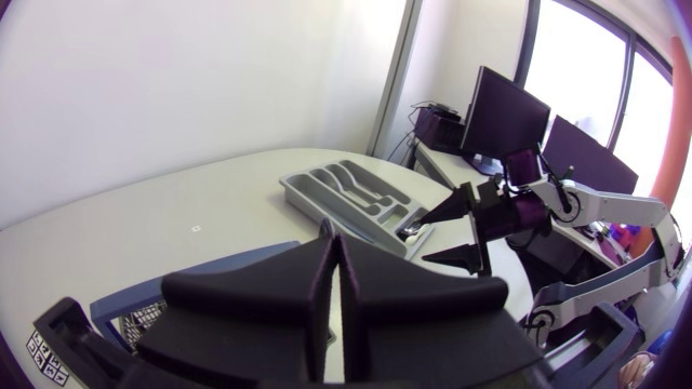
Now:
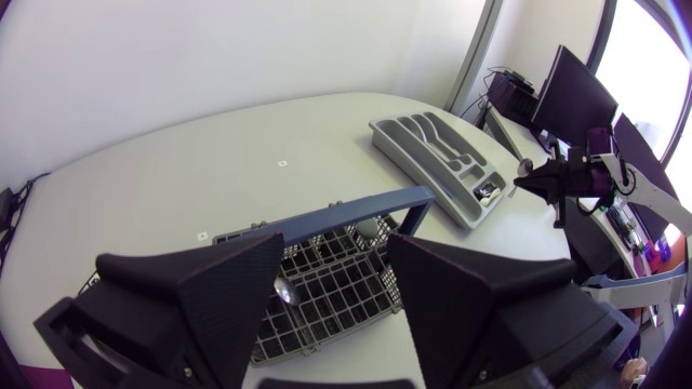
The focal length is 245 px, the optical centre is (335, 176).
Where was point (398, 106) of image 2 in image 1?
[312, 159]
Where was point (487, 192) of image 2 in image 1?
[414, 230]
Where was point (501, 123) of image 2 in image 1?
[430, 157]
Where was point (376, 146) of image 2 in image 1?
[289, 202]
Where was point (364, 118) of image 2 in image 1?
[276, 176]
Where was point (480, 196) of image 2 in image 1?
[405, 235]
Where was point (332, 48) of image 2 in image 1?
[244, 106]
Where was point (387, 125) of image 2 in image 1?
[299, 180]
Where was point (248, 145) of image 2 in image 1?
[163, 212]
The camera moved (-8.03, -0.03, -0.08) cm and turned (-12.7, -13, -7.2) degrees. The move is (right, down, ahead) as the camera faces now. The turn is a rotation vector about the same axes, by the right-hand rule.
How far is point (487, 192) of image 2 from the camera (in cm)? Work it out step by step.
Match in image 1: (414, 230)
Lens distortion: too large to triangulate
Estimated depth ≈ 56.1 cm
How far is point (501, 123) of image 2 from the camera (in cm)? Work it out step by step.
Match in image 1: (430, 157)
Lens distortion: too large to triangulate
Estimated depth ≈ 103.3 cm
